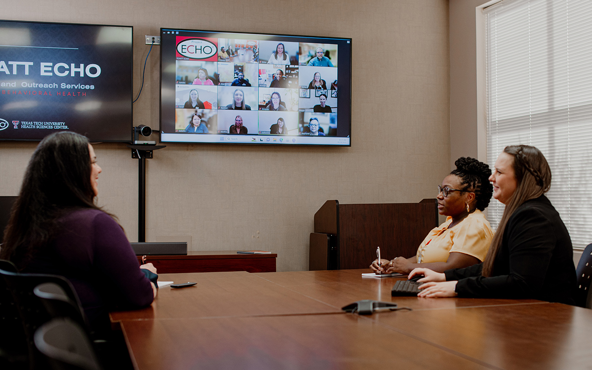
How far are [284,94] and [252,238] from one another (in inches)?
50.4

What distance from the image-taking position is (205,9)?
13.8ft

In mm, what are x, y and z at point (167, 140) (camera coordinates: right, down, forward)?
(-1055, -365, 4012)

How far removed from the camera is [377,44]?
457 cm

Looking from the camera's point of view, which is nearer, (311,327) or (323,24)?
(311,327)

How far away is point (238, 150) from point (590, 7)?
2.83 meters

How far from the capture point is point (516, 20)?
4.05 metres

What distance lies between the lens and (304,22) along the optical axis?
4.40m

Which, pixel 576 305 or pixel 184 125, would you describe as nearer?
pixel 576 305

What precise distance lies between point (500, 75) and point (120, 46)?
3.19m

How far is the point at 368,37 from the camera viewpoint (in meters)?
4.55

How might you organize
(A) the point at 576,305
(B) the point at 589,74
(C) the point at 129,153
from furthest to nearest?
(C) the point at 129,153 → (B) the point at 589,74 → (A) the point at 576,305

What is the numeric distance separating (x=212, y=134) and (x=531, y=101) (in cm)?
259

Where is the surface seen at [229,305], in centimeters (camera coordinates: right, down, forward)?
(-24, 43, 175)

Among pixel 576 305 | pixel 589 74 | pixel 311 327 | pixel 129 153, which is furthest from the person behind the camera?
pixel 129 153

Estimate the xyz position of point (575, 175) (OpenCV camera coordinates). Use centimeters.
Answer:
(198, -7, 347)

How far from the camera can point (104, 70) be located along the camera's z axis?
12.9 feet

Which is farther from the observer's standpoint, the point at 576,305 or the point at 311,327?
the point at 576,305

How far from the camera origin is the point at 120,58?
3.96 meters

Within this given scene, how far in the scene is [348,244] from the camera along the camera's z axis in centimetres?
371

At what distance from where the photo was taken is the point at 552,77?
3693 millimetres

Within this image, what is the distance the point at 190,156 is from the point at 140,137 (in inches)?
17.1

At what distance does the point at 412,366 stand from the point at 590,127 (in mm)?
3060
